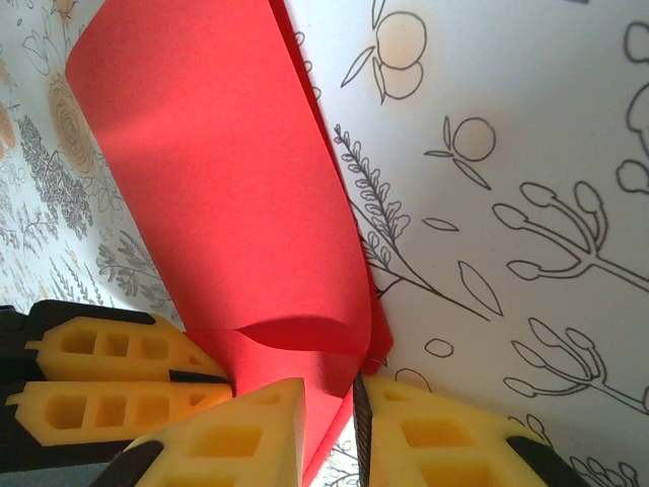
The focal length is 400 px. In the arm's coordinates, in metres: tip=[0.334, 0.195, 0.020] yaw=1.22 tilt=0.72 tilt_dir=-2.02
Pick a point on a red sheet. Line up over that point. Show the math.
Red sheet: at (188, 90)
Going straight down, the gripper lands at: (353, 375)
Error right in the picture ~ -0.053 m
Error up in the picture ~ 0.068 m
Picture right, in the arm's axes = (cos(yaw), sin(yaw)) = (cos(1.22), sin(1.22)) = (0.344, 0.939)
Picture up, in the arm's axes = (-sin(yaw), cos(yaw)) = (-0.939, 0.344)
Move = error right * picture right + error up * picture up = -0.053 * (0.344, 0.939) + 0.068 * (-0.939, 0.344) = (-0.082, -0.026) m
Goal = tip + move = (0.334, 0.195) + (-0.082, -0.026) = (0.252, 0.169) m
Length of the move = sqrt((-0.082)**2 + (-0.026)**2) = 0.086 m
Lined up before the move (within 0.02 m)? 0.086 >= 0.02, so no
